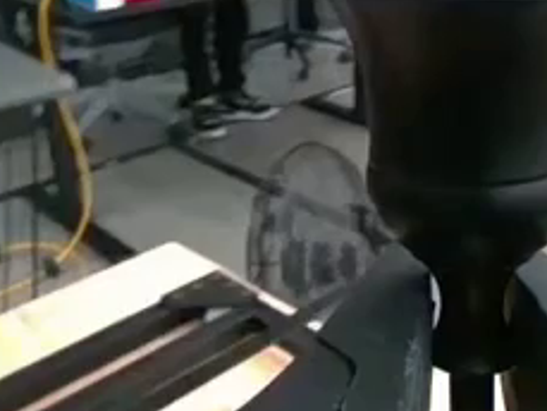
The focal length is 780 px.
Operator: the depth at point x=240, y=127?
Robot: 354.4 centimetres
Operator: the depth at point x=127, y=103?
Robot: 363.2 centimetres
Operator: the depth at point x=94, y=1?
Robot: 219.8 centimetres
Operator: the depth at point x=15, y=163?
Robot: 316.9 centimetres
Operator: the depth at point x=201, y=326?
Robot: 66.7 centimetres
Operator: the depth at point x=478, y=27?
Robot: 7.7 centimetres
